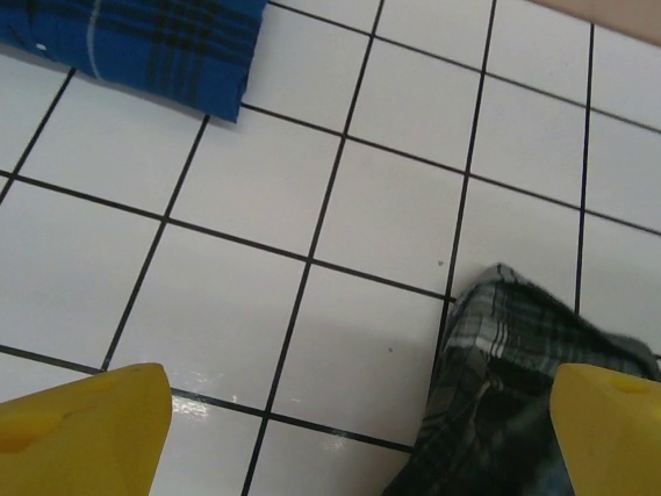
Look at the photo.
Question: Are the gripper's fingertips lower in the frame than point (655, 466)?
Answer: No.

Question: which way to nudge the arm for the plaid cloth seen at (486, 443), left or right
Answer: The plaid cloth seen at (486, 443)? right.

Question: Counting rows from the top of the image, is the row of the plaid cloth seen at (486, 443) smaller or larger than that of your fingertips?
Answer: The row number is larger for the plaid cloth seen at (486, 443).

